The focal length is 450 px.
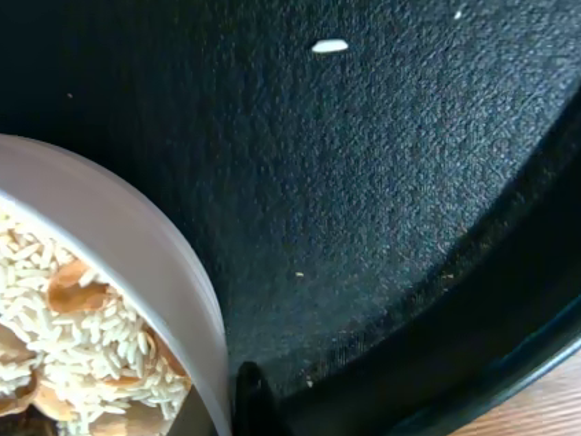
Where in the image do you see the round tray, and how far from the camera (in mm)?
[414,187], 105 mm

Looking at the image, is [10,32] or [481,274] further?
[481,274]

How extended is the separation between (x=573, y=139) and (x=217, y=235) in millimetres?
80

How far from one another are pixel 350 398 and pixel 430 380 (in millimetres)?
22

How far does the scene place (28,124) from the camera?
9.8cm

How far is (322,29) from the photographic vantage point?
0.09 metres

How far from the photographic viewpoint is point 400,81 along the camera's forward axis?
96 millimetres

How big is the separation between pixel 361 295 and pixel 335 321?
0.034 feet

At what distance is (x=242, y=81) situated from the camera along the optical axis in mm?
95

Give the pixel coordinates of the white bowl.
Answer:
[110, 242]

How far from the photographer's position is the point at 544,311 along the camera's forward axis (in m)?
0.12

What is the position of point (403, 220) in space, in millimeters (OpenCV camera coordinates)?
(26, 1, 108)

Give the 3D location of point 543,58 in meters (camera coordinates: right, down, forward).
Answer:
(0.050, -0.032, 0.095)

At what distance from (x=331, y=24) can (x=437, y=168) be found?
39 mm

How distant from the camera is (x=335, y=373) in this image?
4.99 inches

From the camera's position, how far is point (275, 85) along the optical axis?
0.312 ft

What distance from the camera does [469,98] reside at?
3.85 inches
